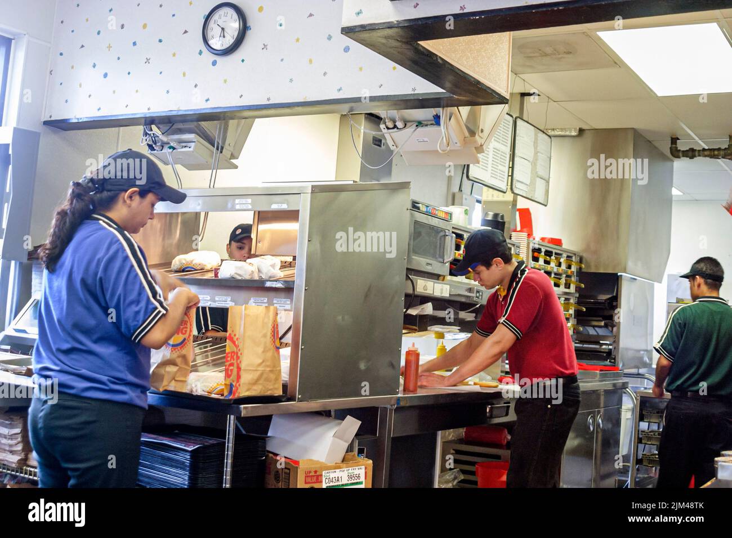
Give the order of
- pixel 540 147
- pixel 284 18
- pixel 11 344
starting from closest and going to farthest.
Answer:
1. pixel 284 18
2. pixel 11 344
3. pixel 540 147

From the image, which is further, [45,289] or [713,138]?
[713,138]

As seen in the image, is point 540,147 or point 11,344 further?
point 540,147

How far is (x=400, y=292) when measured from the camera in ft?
10.8

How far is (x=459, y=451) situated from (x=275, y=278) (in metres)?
1.83

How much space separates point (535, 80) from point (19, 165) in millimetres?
4225

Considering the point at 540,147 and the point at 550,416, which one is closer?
the point at 550,416

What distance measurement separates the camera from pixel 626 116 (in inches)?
284

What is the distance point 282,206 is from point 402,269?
66 cm

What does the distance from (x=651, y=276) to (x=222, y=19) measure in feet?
20.6

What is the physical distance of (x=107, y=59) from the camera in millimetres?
3920

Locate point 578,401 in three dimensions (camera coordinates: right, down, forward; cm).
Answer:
(110, 69, 374)

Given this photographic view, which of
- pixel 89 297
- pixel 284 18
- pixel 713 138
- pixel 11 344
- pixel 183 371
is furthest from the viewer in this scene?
pixel 713 138

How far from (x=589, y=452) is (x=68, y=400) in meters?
3.76

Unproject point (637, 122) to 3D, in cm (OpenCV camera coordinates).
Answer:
(278, -149, 741)

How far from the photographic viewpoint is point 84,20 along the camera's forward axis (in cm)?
407

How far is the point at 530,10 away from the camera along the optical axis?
5.88 feet

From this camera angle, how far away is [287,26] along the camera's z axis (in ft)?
11.2

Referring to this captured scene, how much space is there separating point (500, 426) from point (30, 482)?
2.63 m

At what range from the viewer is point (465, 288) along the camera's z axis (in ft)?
15.2

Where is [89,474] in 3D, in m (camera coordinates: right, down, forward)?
(-0.85, 0.63, 2.24)

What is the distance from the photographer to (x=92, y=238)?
234 centimetres

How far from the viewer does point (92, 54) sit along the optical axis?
3.99m
